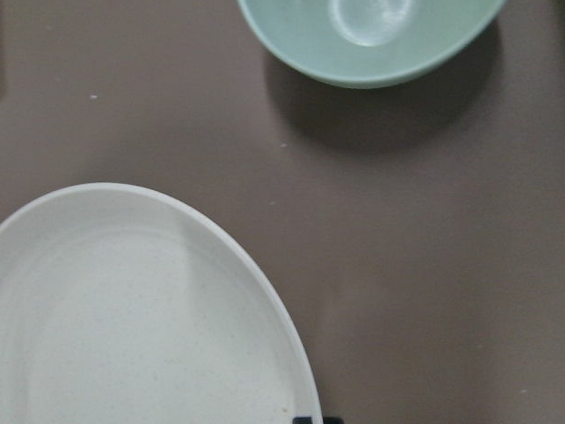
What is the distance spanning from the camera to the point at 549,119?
221 millimetres

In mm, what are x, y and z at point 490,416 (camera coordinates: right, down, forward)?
(110, 108, 222)

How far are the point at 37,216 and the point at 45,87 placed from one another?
146mm

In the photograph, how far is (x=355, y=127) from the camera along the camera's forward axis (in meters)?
0.245

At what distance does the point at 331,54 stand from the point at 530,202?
134 millimetres

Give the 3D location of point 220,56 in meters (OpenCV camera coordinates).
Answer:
(-0.039, -0.098, 0.266)

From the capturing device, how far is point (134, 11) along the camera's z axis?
0.928ft

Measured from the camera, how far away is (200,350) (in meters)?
0.195

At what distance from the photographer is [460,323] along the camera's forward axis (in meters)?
0.227

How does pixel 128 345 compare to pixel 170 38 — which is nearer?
pixel 128 345

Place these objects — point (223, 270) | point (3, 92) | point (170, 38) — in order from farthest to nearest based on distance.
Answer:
point (3, 92) > point (170, 38) > point (223, 270)

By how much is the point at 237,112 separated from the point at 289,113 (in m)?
0.034

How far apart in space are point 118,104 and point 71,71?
46 mm

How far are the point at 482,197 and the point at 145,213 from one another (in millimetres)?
175

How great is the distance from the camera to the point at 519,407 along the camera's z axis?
219 mm

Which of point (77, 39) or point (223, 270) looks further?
point (77, 39)

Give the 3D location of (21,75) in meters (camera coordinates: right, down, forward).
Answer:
(-0.189, -0.099, 0.303)

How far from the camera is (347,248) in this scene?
24.3cm

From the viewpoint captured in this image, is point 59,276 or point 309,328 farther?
point 309,328

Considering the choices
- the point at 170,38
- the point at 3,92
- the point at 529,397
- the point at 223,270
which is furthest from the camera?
the point at 3,92

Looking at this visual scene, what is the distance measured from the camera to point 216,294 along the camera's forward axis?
194mm

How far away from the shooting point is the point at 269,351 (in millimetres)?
188

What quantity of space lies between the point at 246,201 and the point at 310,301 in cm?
7.2
